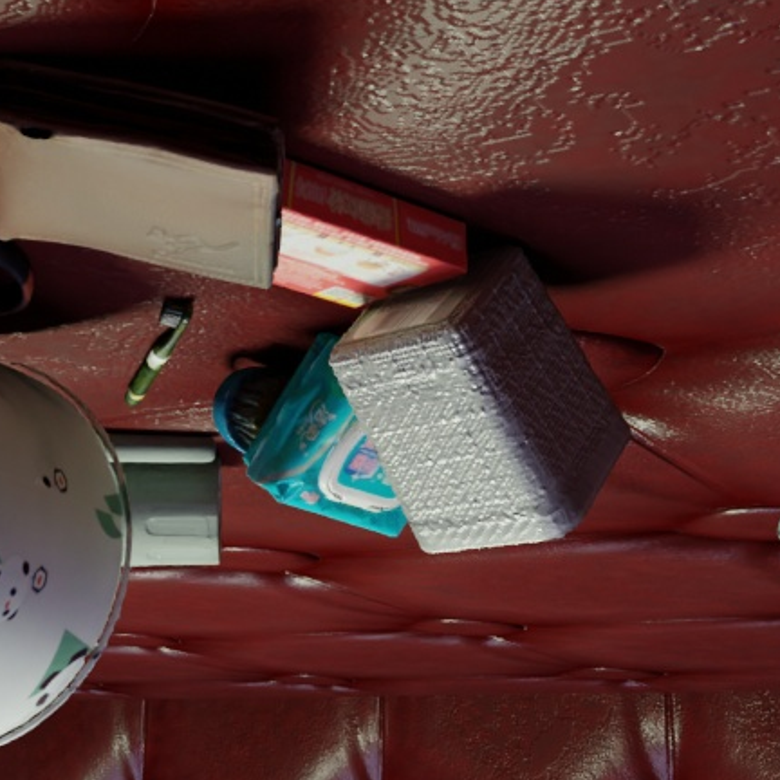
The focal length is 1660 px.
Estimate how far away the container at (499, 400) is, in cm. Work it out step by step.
Opposite edges: (429, 285), (553, 540)
True size: about 13.4 cm
Apparent size = sqrt((553 - 429)^2 + (540 - 285)^2) = 284 px
Distance from the camera = focal length * true size / apparent size = 1660 * 13.4 / 284 = 78.3 cm
